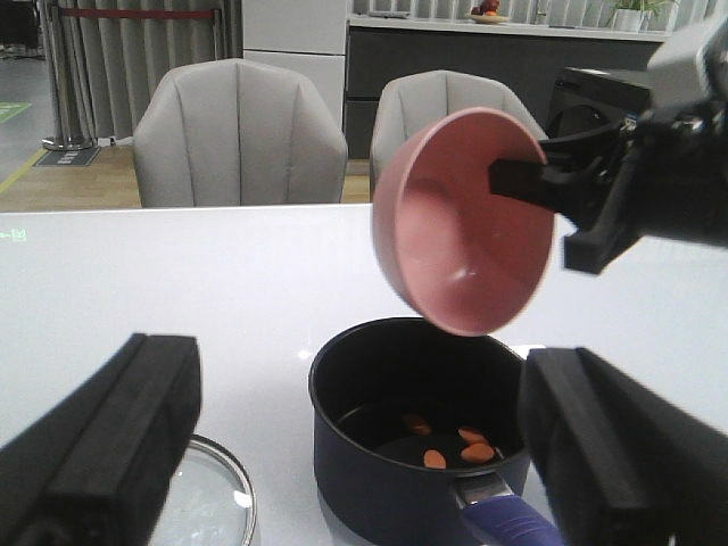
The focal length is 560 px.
Operator: What depth would a depth sensor at the camera report for the spot at column 328, row 271?
[A] 28.8 in
[B] 14.1 in
Robot: A
Operator: What depth would a depth sensor at the camera report for the spot at column 166, row 274?
[A] 27.5 in
[B] 8.0 in
[C] 14.8 in
Robot: A
Operator: What depth would a depth sensor at the camera report for the spot at column 79, row 522?
[A] 0.8 in
[B] 2.7 in
[C] 1.4 in
Robot: B
Operator: What depth would a depth sensor at the camera report for the spot at column 438, row 477?
[A] 7.2 in
[B] 12.9 in
[C] 23.0 in
[D] 4.0 in
Robot: B
Operator: What depth would a depth sensor at the camera report for the spot at column 286, row 286?
[A] 27.2 in
[B] 6.0 in
[C] 2.8 in
[D] 12.7 in
Robot: A
Operator: What depth would a depth sensor at the camera report for the spot at column 700, row 346?
[A] 2.9 in
[B] 5.9 in
[C] 24.5 in
[D] 12.0 in
Robot: C
